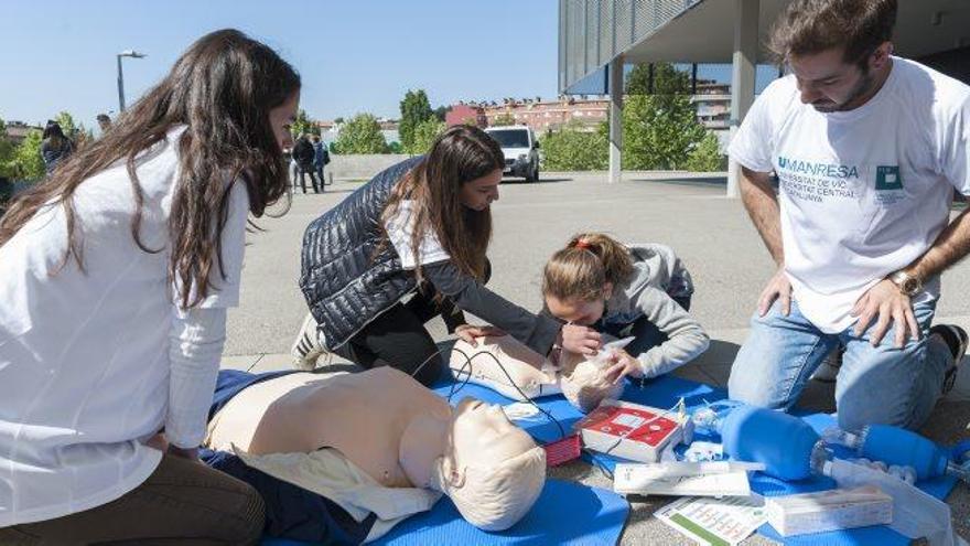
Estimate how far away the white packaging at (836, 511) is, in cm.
207.6
